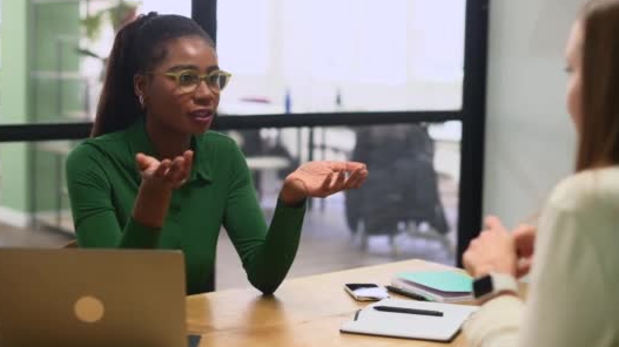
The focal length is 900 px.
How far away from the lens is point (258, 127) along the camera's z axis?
3216 millimetres

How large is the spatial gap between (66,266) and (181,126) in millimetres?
755

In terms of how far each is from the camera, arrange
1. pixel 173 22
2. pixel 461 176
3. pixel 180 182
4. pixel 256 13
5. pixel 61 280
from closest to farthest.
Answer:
pixel 61 280
pixel 180 182
pixel 173 22
pixel 256 13
pixel 461 176

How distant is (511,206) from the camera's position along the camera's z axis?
3.87 meters

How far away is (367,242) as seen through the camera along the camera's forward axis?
3.89 m

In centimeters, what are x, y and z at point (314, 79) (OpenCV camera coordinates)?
(2, -37, 350)

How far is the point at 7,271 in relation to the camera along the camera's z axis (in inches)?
52.6

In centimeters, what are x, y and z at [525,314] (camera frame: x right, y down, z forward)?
(26, 17, 108)

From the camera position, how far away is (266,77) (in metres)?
3.33

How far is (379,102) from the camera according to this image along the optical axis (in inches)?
143

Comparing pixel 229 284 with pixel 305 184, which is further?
pixel 229 284

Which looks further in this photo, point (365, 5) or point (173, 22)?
point (365, 5)

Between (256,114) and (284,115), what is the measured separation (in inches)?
5.3

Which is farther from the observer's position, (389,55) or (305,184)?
(389,55)

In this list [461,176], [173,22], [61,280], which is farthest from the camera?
[461,176]

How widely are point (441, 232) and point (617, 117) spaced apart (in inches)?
117

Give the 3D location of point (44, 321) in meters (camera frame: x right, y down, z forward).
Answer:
(-0.40, 0.22, 1.35)

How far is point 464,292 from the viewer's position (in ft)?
6.25

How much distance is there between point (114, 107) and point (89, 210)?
30 cm

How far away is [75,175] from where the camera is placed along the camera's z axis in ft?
6.47

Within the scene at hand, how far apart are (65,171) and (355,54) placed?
6.14 feet

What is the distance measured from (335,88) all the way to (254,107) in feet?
1.47

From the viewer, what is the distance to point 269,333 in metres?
1.65
